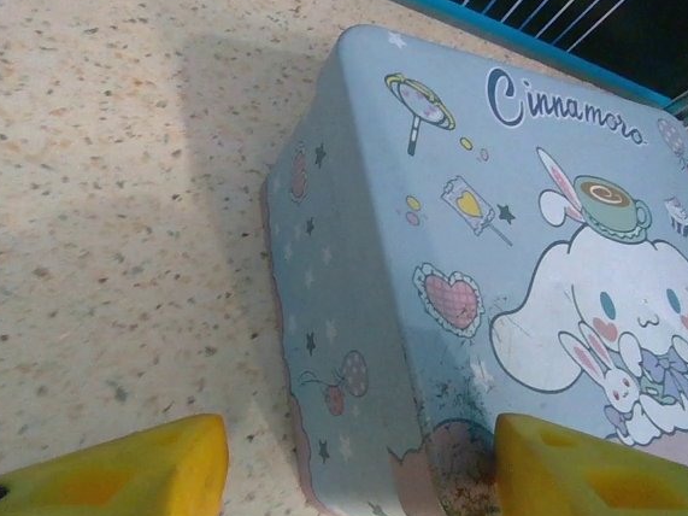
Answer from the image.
d_depth(the surface at 27,36, the surface at 519,417):
7.8 cm
the surface at 599,119 distance to camera:
16.6 cm
the surface at 648,181 depth:
16.5 cm
the surface at 374,195 observed depth:
10.7 cm
est. distance the surface at 374,195 to the surface at 599,119:
10.8 cm
the surface at 458,128/the surface at 180,76 closer to camera:
the surface at 458,128
distance between the surface at 519,417 and the surface at 180,76:
17.1 cm
